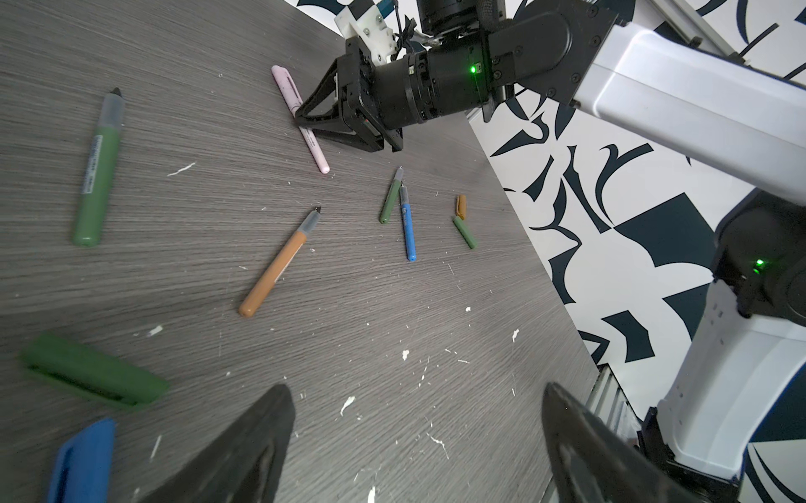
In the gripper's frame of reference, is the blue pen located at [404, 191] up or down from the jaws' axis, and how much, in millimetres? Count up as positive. -34
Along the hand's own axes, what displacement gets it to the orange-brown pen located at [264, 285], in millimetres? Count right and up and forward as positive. -109, -34, 112
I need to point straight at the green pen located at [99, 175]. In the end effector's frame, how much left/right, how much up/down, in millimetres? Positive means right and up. -194, 44
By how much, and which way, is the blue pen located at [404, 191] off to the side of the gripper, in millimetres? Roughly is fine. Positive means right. -9
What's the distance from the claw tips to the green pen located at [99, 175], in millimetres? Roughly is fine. 228
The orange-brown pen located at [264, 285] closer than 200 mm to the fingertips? Yes
